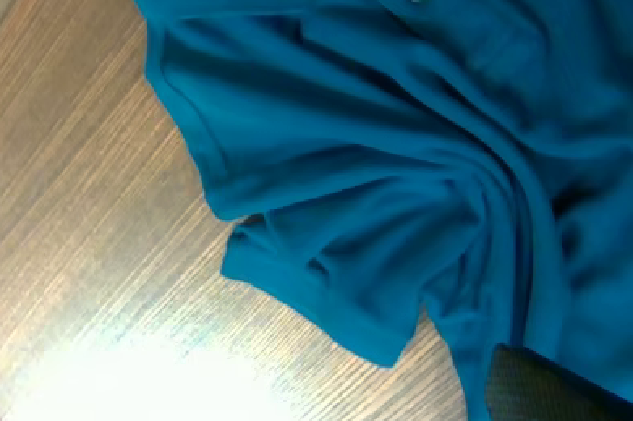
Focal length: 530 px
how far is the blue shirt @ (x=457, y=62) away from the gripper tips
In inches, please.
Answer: 9.3 inches
